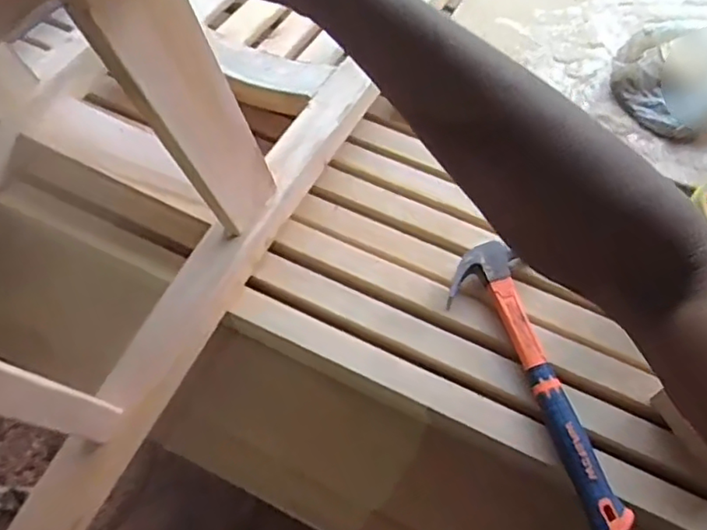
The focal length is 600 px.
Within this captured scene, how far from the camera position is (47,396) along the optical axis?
520mm

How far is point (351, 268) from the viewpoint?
0.706 m

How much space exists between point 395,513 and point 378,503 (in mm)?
23

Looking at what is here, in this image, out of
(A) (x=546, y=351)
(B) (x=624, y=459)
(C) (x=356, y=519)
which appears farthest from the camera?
(C) (x=356, y=519)

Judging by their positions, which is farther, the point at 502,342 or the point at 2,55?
the point at 2,55

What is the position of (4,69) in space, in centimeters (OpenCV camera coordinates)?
(-38.7, -22.4, 73.6)

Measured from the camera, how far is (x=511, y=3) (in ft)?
2.791

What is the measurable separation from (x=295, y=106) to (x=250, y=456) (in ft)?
1.414

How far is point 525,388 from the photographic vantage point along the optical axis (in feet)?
1.941

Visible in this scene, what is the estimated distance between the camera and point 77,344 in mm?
868

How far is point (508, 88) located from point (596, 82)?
1.794ft

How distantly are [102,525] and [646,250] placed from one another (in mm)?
1482

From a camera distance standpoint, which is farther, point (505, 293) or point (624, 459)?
point (505, 293)

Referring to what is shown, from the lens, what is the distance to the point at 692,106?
0.738 metres

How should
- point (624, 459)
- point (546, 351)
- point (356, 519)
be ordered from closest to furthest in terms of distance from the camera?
point (624, 459), point (546, 351), point (356, 519)

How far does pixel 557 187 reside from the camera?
0.325 meters

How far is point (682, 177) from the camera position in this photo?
2.201 feet

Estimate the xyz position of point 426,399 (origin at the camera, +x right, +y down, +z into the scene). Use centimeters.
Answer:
(7.8, 13.7, 61.6)

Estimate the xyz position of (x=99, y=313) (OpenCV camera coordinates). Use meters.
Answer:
(-0.327, 0.061, 0.862)

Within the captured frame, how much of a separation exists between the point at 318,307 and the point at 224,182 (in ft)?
0.585

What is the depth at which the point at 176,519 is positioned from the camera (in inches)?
57.41

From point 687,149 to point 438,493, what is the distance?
0.509 m
